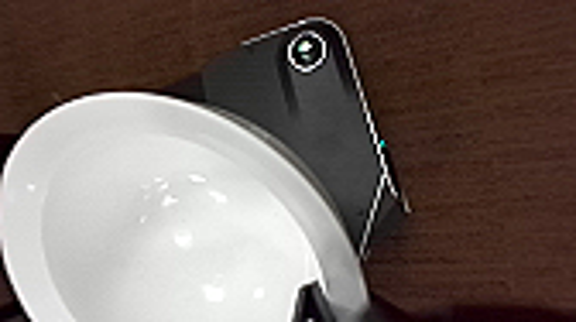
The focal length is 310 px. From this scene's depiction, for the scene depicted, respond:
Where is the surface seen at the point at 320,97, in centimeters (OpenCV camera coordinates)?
(4.7, -9.0, 43.9)

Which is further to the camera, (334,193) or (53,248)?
(334,193)

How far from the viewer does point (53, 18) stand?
0.88 m

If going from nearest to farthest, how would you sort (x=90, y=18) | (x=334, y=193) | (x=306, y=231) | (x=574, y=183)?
1. (x=306, y=231)
2. (x=334, y=193)
3. (x=574, y=183)
4. (x=90, y=18)

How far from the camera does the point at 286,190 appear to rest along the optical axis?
14.0 cm

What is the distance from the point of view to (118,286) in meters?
0.17

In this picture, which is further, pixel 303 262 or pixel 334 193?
pixel 334 193

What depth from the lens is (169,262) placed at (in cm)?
16.7

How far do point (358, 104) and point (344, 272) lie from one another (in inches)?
12.71

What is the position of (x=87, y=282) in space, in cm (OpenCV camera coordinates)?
(-10.5, 6.4, 16.2)

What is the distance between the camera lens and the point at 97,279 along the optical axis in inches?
6.43

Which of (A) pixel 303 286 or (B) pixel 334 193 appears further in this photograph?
(B) pixel 334 193

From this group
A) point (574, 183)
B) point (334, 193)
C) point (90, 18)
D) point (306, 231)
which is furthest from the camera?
point (90, 18)

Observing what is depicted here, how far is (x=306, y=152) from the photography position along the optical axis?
0.44 meters

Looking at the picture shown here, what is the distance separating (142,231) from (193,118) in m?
0.07

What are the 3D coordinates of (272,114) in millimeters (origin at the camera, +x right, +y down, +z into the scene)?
(-22, -68, 457)

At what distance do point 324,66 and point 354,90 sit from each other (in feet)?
0.18

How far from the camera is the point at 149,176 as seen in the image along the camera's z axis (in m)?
0.16

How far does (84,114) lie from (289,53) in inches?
13.86

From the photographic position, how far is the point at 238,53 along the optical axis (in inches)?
19.15

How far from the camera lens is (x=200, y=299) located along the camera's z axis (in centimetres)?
16.4

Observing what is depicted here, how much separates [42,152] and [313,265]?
143mm

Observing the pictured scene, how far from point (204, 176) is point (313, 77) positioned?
31.9cm
